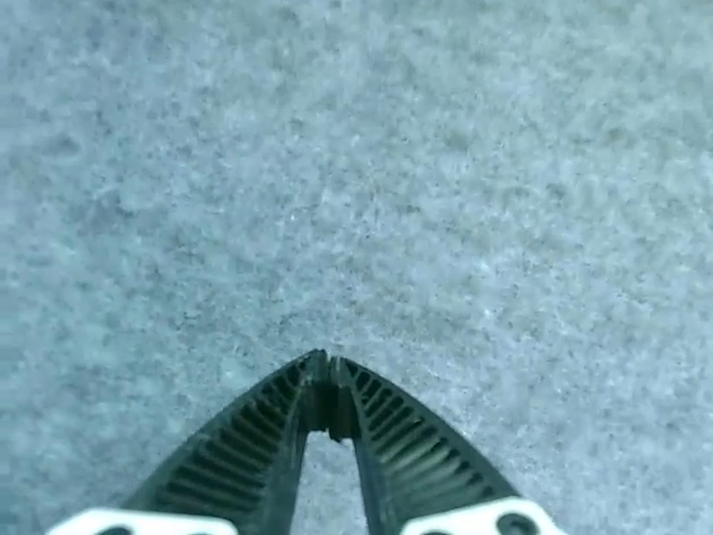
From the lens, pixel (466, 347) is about 13 centimetres away.
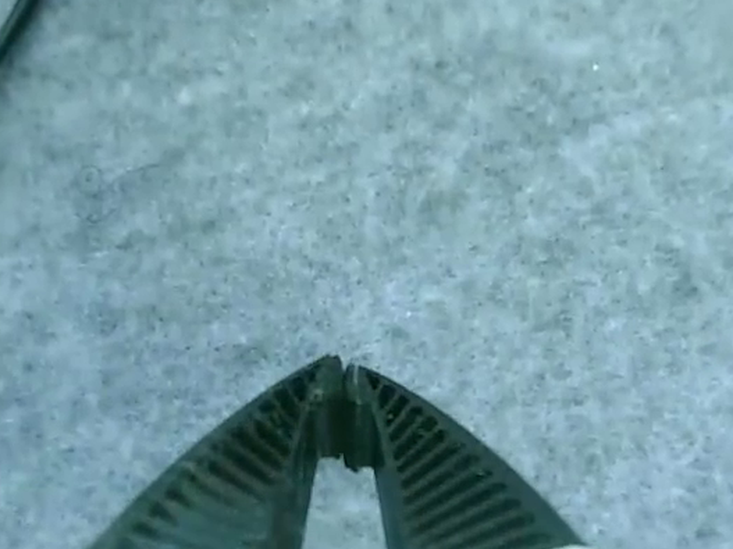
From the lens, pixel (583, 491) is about 13 centimetres away.
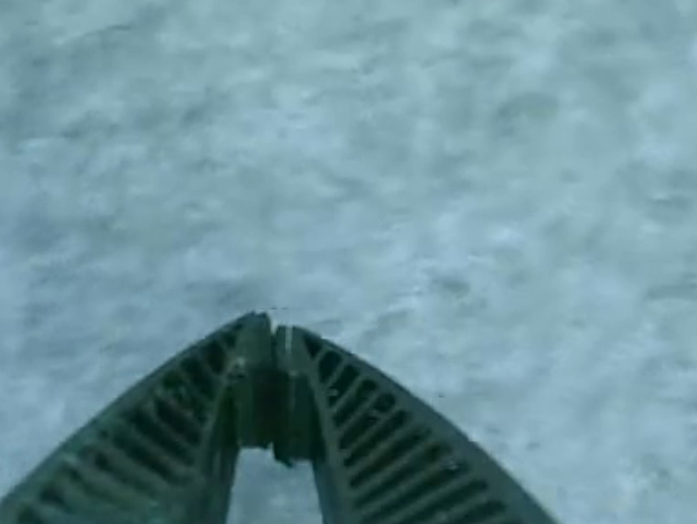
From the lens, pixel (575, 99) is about 13 centimetres away.
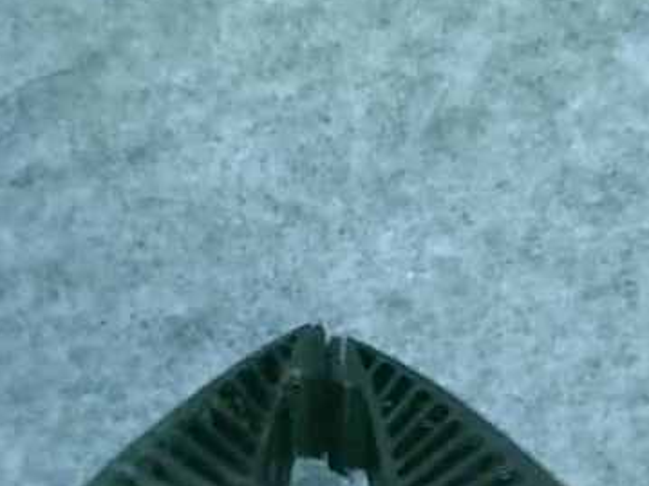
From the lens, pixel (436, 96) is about 13 centimetres away.
